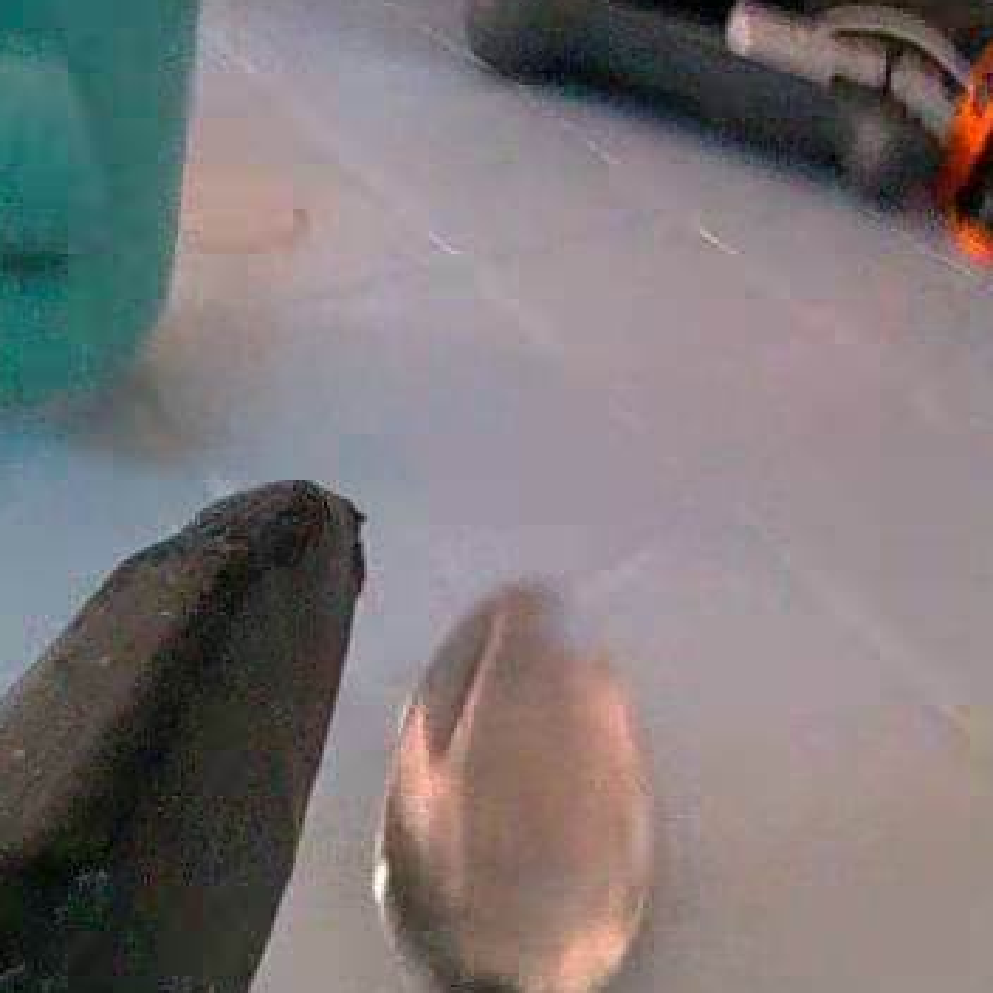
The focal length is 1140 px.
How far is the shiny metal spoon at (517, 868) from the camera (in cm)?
17.8
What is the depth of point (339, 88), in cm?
41.2
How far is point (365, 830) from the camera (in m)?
0.17
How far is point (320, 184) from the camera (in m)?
0.34
